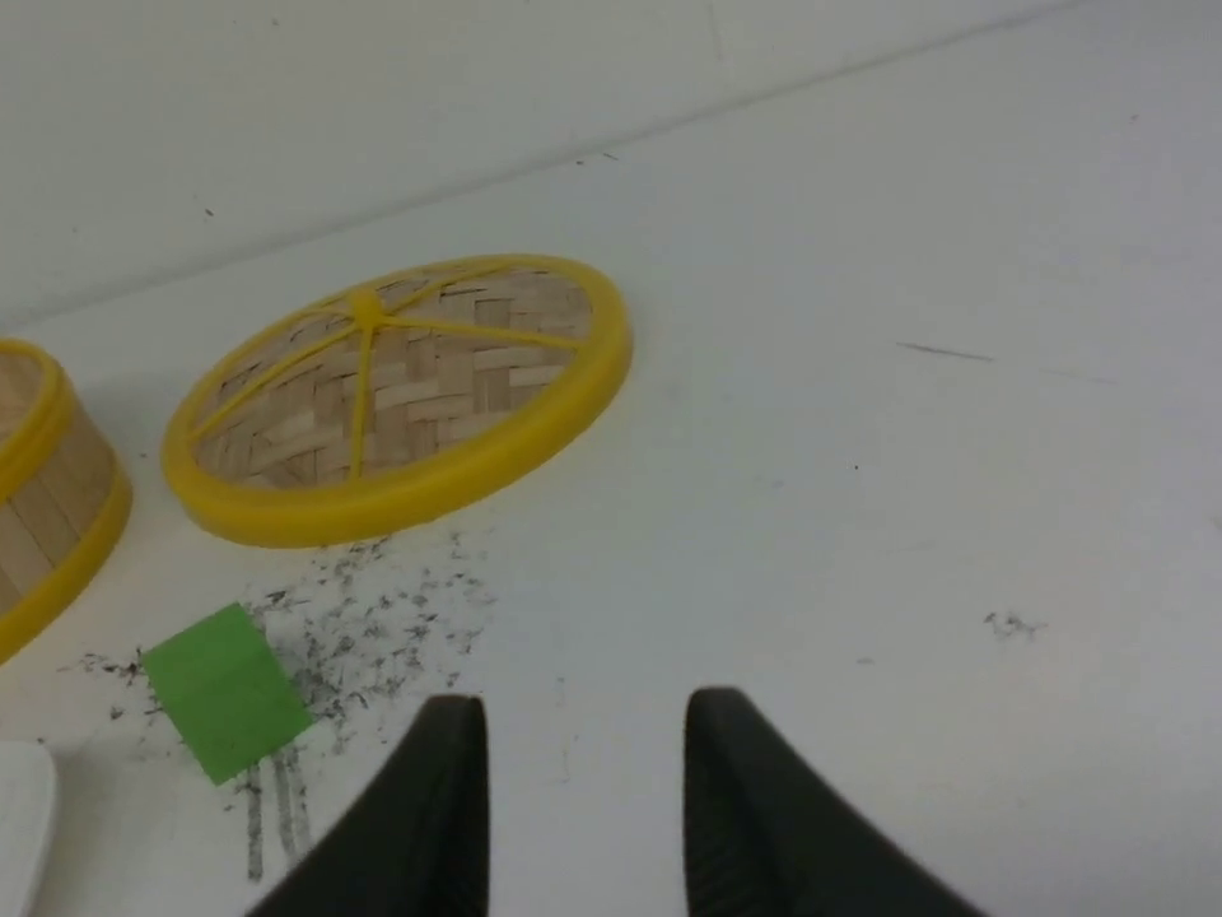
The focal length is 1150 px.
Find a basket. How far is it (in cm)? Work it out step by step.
Location: (415, 390)
Opposite edges: (173, 490), (622, 311)
Span in the image = √((622 - 173)² + (490 - 311)²) = 483 px
Real span ≈ 20.9 cm
Distance from the camera = focal length × real span / span in the image = 1150 × 20.9 / 483 = 49.8 cm
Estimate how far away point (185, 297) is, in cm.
73.8
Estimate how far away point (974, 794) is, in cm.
28.0
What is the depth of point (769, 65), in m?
0.74
